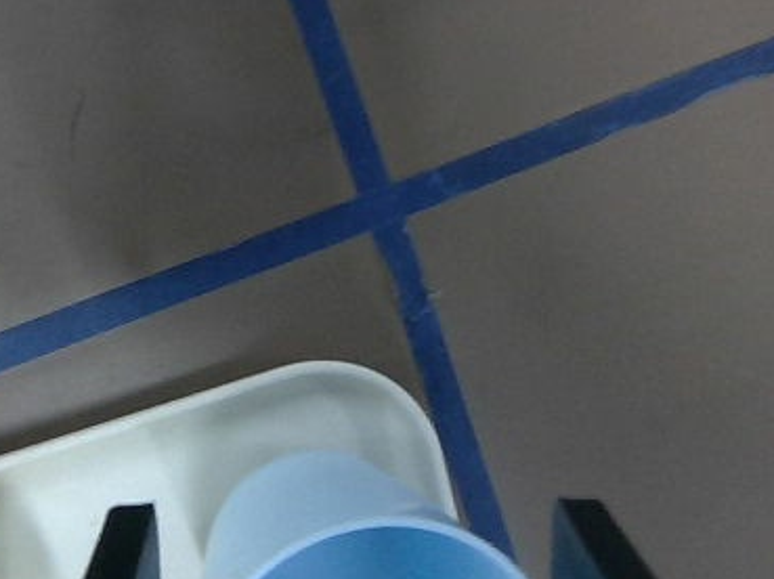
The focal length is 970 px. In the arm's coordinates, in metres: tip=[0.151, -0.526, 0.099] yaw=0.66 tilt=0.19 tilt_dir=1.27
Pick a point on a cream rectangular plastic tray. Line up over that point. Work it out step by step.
Cream rectangular plastic tray: at (9, 521)
Where the gripper would land: (267, 406)
Offset right in the image ≈ -0.070 m
Offset up in the image ≈ -0.027 m
Image right, in the arm's axes = (cos(yaw), sin(yaw)) = (cos(0.66), sin(0.66)) = (0.790, 0.613)
Image up, in the arm's axes = (-sin(yaw), cos(yaw)) = (-0.613, 0.790)
Move = offset right * image right + offset up * image up = -0.070 * (0.790, 0.613) + (-0.027) * (-0.613, 0.790) = (-0.039, -0.064) m
Target = tip + move = (0.151, -0.526) + (-0.039, -0.064) = (0.112, -0.590) m
Distance to move = sqrt((-0.039)^2 + (-0.064)^2) = 0.075 m
Lined up before the move (within 0.02 m)? 0.075 >= 0.02, so no
